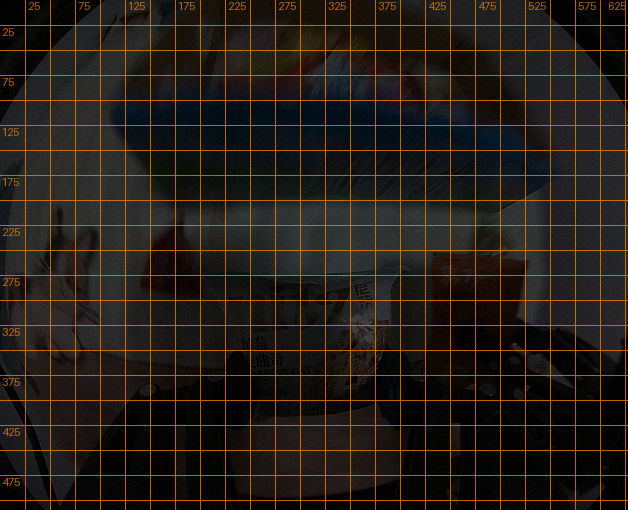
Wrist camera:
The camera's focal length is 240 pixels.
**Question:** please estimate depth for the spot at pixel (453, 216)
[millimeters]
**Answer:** 205 millimeters.

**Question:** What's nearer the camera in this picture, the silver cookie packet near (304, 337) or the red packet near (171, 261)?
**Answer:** The silver cookie packet.

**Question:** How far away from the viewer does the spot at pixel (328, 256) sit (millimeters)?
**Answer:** 179 millimeters.

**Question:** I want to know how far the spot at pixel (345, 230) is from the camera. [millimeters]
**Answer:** 182 millimeters.

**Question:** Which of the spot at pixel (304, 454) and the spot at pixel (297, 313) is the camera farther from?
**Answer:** The spot at pixel (304, 454).

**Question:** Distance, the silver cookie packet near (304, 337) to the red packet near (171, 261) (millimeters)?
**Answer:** 140 millimeters.

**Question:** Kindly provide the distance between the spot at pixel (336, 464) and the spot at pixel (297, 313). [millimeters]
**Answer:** 203 millimeters.

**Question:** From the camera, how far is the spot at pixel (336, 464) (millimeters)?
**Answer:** 178 millimeters.

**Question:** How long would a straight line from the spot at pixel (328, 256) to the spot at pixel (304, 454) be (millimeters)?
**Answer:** 187 millimeters.

